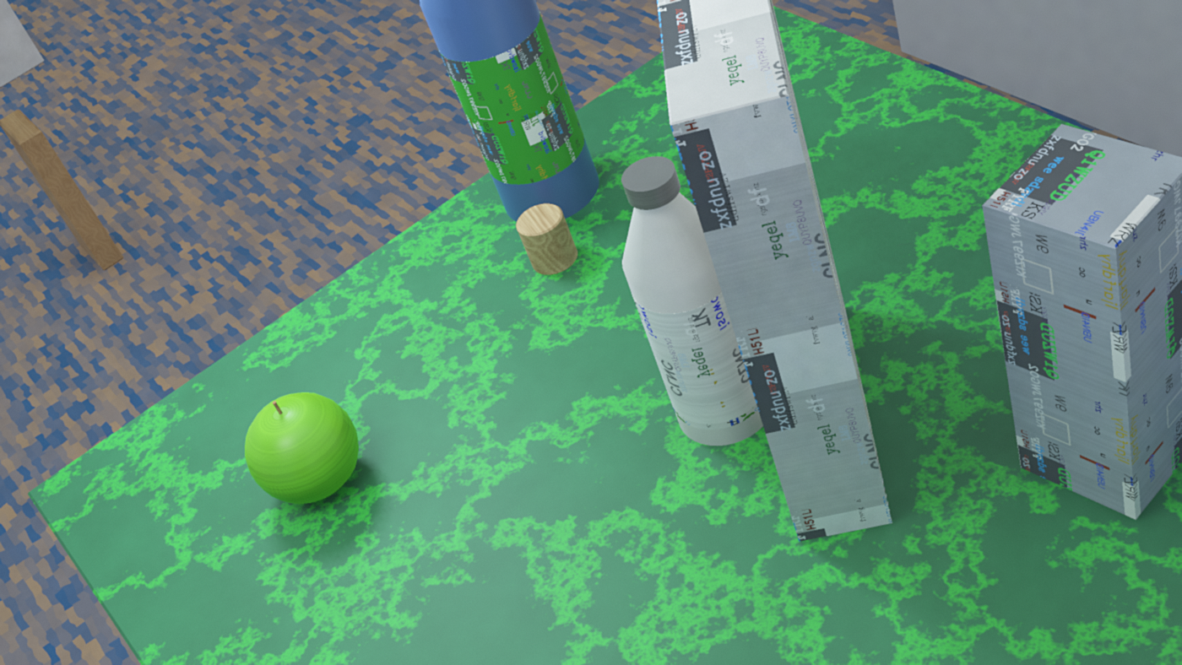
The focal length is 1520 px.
* **the box at (772, 256) distance from lens:** 719 mm
* **the bottle at (685, 309)/the surface at (638, 336) closer to camera:** the bottle at (685, 309)
* **distance camera to the cylinder at (547, 239):** 1074 mm
* **the cylinder at (547, 239)–the box at (772, 256) distance:** 375 mm
